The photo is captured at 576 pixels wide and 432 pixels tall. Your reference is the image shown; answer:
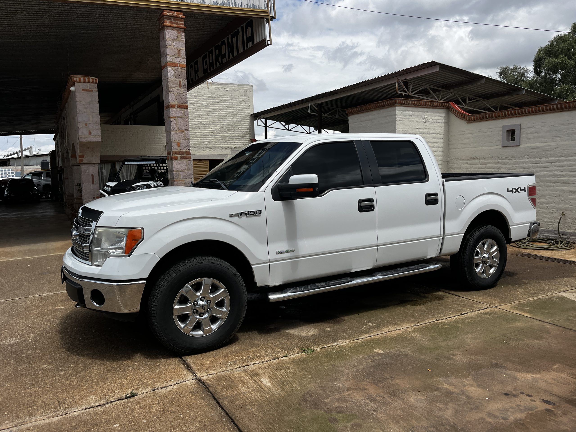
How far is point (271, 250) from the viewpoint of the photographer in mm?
4457

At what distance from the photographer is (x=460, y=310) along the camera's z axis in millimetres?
5297

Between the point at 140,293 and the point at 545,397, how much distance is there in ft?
10.4

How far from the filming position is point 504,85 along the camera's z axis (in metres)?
16.5

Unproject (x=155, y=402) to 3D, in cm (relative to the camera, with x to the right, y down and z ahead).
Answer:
(-94, 133, 335)

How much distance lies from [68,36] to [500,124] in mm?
11225

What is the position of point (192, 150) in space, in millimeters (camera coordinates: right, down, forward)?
(-4441, -3035, 21797)

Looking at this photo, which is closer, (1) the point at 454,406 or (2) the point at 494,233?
(1) the point at 454,406

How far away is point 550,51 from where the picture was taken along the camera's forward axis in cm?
2942

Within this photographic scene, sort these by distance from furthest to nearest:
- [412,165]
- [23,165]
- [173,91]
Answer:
[23,165] > [173,91] > [412,165]

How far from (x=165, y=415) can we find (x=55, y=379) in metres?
1.18

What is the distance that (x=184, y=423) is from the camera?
309 centimetres

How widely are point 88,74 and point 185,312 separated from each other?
51.9 ft

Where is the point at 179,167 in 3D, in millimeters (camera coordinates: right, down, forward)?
(-2319, -1035, 10102)

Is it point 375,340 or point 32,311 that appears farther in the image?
point 32,311

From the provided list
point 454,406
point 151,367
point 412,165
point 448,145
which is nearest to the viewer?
point 454,406

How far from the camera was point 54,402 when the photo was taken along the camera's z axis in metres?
3.38

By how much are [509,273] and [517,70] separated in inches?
1434

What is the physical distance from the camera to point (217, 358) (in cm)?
411

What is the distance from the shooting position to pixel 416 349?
4191mm

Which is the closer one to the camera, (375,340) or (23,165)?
(375,340)

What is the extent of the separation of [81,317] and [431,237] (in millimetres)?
4099

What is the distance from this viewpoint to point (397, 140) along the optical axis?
5.46 meters
